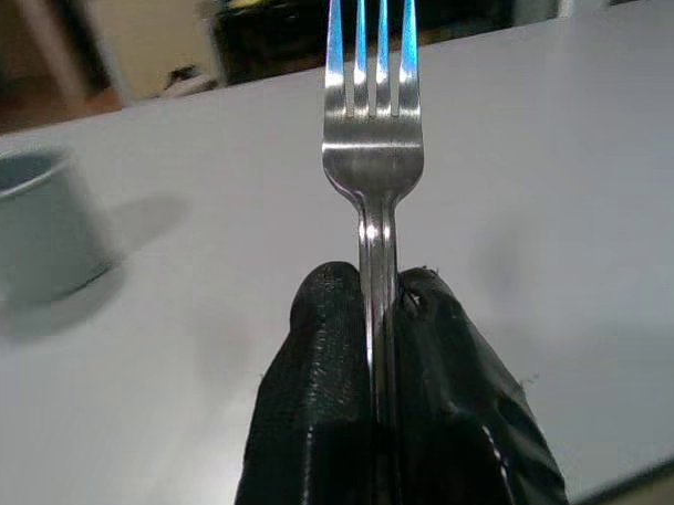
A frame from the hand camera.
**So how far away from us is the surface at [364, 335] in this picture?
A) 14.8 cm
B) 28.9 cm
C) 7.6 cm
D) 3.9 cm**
C)

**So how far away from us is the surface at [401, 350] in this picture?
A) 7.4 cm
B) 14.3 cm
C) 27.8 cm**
A)

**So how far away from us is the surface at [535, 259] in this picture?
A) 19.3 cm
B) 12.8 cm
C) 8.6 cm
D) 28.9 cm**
D)

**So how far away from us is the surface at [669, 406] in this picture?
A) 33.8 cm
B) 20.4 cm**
B)

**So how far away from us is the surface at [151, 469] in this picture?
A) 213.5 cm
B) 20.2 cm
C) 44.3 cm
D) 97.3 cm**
B)

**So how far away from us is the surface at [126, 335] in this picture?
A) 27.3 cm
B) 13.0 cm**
A)

